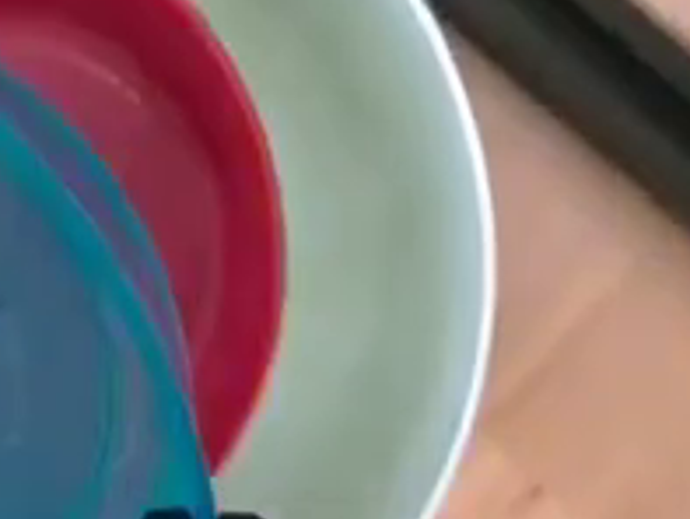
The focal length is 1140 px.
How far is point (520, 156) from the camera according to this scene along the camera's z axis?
0.778 feet

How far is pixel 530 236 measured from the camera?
0.237m

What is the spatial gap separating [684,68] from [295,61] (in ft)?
0.238

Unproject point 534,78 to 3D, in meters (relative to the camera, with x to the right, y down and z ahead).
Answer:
(0.034, -0.034, 0.233)

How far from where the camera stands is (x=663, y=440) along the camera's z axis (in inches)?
9.40

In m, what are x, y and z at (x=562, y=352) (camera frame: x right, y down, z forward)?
(0.041, 0.019, 0.238)

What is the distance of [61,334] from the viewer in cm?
12.1

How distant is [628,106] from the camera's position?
23.1cm

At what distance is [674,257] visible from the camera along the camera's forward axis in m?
0.238

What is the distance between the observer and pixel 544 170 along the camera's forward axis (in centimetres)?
23.7

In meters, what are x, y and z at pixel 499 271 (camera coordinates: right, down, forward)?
(0.029, 0.003, 0.238)

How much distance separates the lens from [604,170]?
0.237 m

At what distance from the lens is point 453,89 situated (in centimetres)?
20.2
